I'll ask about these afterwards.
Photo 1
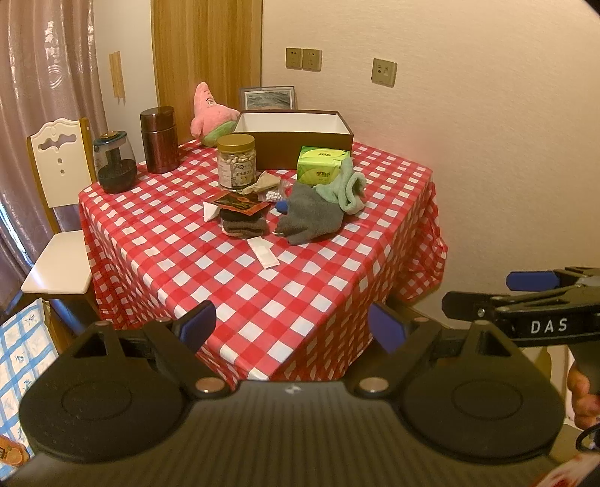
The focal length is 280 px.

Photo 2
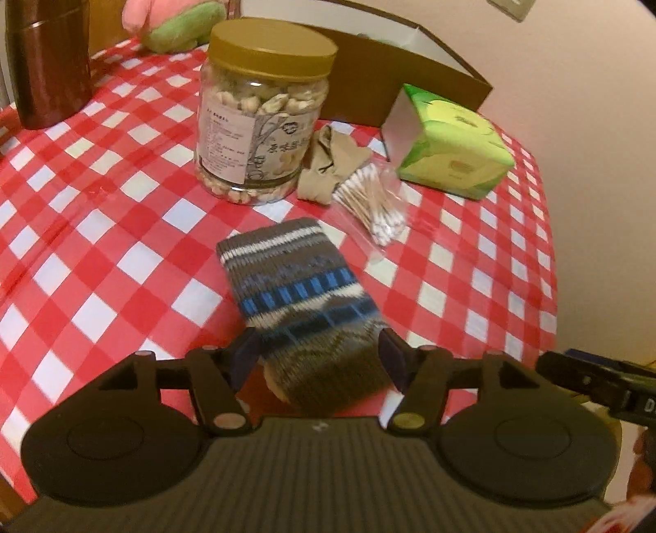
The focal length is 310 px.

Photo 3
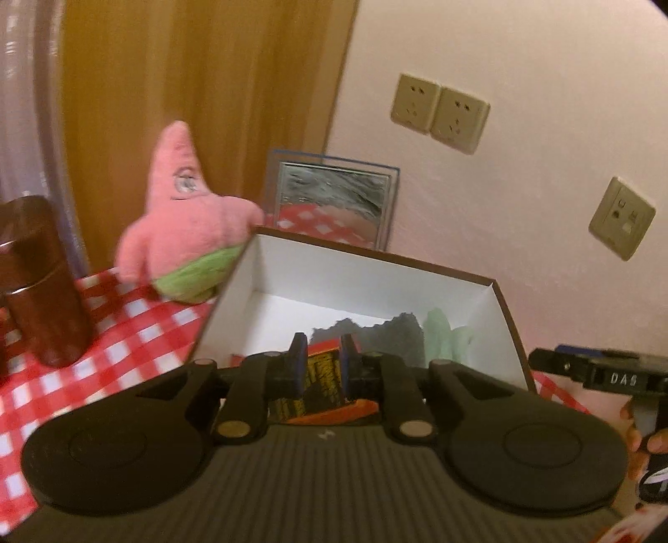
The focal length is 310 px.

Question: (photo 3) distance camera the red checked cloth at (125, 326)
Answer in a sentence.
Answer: That's 35.7 centimetres.

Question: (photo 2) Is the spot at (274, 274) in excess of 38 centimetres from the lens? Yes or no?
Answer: no

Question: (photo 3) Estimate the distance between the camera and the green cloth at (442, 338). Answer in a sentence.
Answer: It's 35.6 centimetres away.

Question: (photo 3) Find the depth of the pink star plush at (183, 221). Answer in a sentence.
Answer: I'd say 35.8 centimetres.

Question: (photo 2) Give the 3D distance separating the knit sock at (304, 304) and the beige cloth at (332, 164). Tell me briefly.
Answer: About 15.0 centimetres.

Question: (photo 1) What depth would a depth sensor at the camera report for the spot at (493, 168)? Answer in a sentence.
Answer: It's 71.3 centimetres away.

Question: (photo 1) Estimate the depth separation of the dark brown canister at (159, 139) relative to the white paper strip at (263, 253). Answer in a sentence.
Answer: It's 19.6 centimetres deeper.

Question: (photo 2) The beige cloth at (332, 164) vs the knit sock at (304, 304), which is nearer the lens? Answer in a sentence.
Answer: The knit sock is closest.

